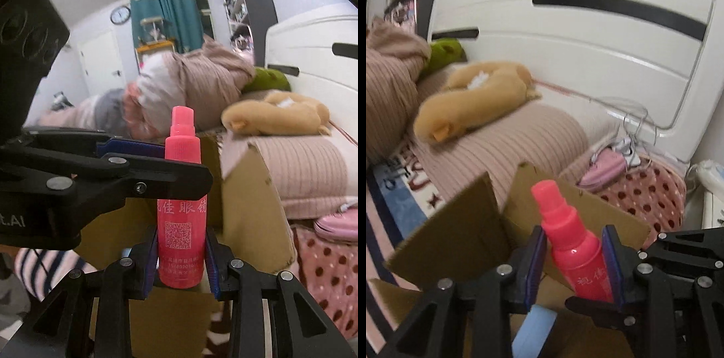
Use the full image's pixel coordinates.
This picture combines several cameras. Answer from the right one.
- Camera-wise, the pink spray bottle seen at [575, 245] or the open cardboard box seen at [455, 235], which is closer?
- the pink spray bottle
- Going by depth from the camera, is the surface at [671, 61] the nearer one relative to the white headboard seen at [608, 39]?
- yes
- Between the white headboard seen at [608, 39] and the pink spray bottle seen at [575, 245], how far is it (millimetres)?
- 538 mm
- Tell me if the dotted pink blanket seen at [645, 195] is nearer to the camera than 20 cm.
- no
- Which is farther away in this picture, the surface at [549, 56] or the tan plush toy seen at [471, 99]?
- the surface at [549, 56]
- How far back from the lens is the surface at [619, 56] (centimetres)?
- 43.8 cm
